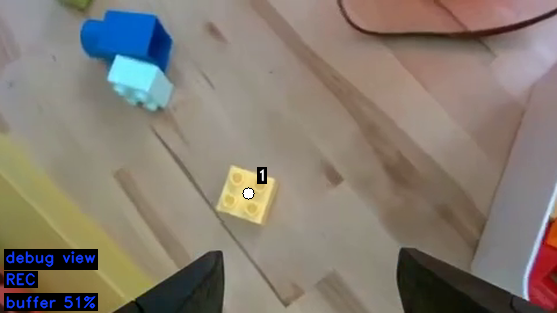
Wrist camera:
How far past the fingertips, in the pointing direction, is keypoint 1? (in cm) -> 14.3 centimeters
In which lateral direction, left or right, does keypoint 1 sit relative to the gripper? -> left
